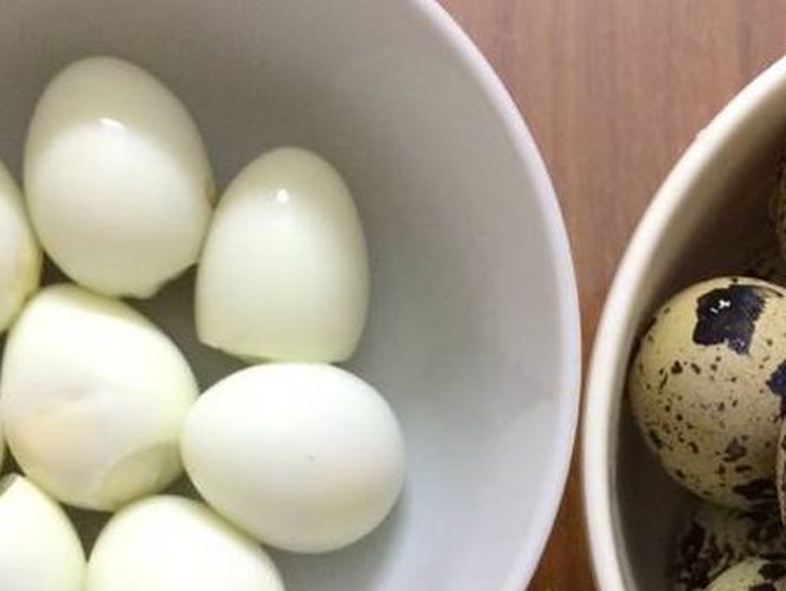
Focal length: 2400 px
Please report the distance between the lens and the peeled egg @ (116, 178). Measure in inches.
11.7 in.
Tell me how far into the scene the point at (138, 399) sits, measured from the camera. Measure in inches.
11.7 in.
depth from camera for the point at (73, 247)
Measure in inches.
11.8 in.
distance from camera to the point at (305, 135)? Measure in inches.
12.4 in.
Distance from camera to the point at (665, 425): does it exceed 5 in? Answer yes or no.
Yes.
